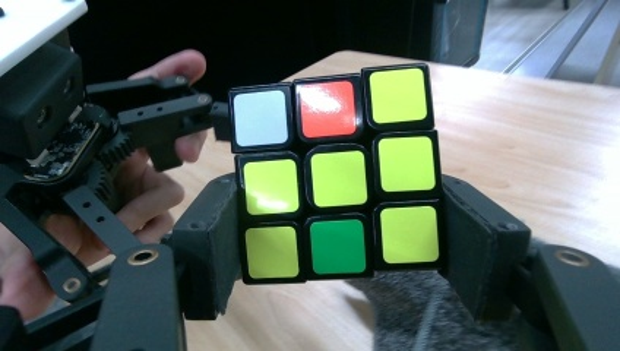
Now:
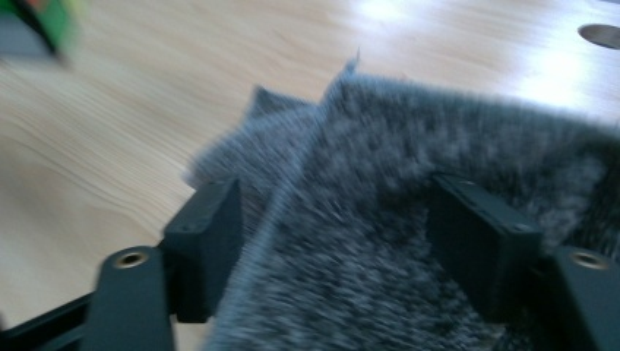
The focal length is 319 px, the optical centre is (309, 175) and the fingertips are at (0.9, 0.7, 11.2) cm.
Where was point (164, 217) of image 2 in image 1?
[322, 303]
